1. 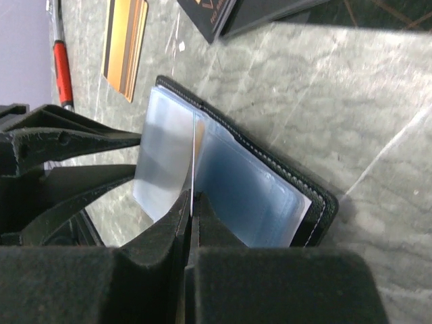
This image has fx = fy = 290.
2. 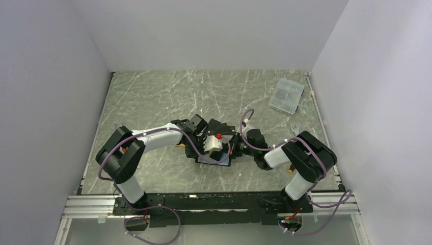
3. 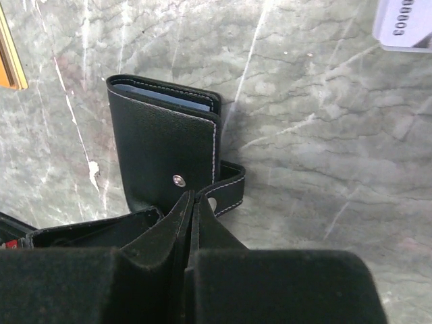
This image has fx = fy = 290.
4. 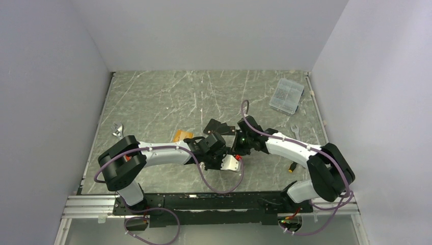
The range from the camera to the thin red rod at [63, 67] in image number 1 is 44.6 cm.
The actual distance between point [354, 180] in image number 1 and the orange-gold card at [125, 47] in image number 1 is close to 21.8 cm.
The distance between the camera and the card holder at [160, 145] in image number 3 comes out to 16.7 cm.
